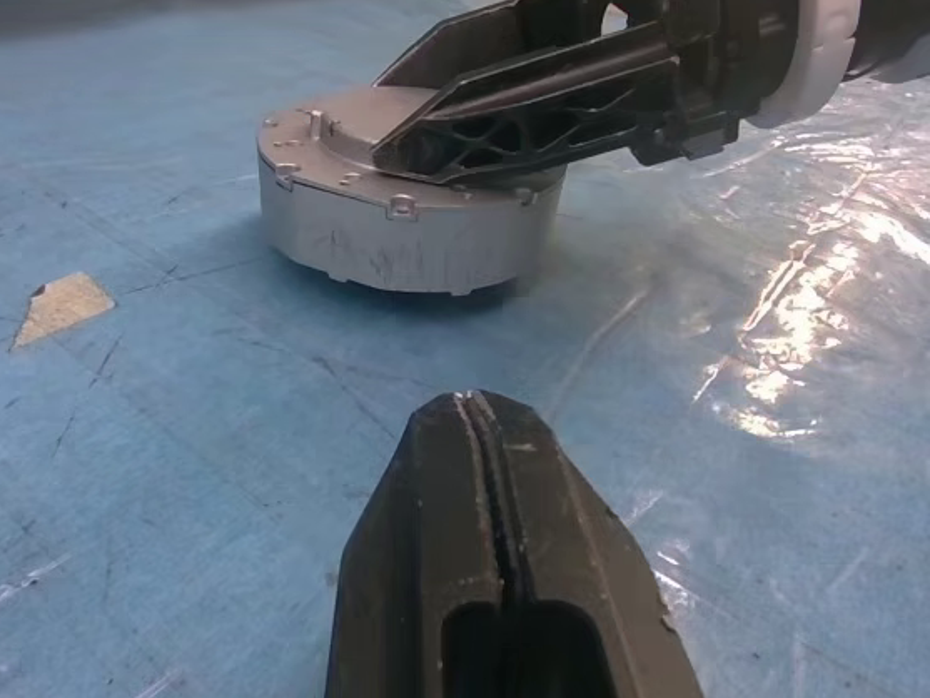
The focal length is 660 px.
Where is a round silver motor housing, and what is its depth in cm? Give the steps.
Location: (346, 219)
Edge pixels: (260, 161), (553, 218)
Span in pixels = √((553 − 260)² + (218 − 161)²) = 298 px
Real span ≈ 8.2 cm
Depth = focal length × real span ÷ span in pixels = 660 × 8.2 ÷ 298 = 18.2 cm
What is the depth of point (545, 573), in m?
0.06
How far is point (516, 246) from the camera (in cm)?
17.9
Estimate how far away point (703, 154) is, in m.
0.17
